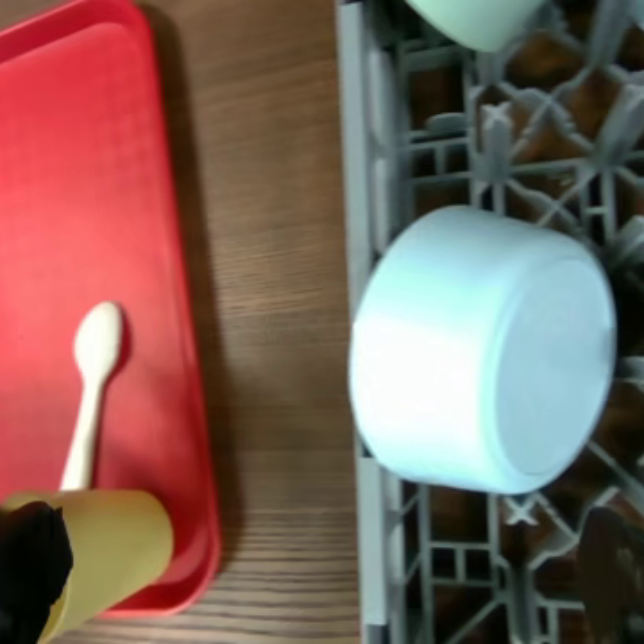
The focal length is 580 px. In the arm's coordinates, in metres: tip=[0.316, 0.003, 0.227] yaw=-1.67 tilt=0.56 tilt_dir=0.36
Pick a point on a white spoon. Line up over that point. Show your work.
White spoon: pixel (101, 328)
Spot straight below the gripper: (405, 439)
Offset right in the image ≈ -0.212 m
Offset up in the image ≈ 0.048 m
Image right, in the arm's axes = (cos(yaw), sin(yaw)) = (cos(-1.67), sin(-1.67)) = (-0.099, -0.995)
Image up, in the arm's axes = (-sin(yaw), cos(yaw)) = (0.995, -0.099)
Move = offset right × image right + offset up × image up = -0.212 × (-0.099, -0.995) + 0.048 × (0.995, -0.099) = (0.069, 0.206) m
Target = tip + move = (0.316, 0.003) + (0.069, 0.206) = (0.385, 0.209) m
Distance to move = √(0.069² + 0.206²) = 0.217 m
Lined up to begin with (within 0.02 m)? 0.217 ≥ 0.02, so no
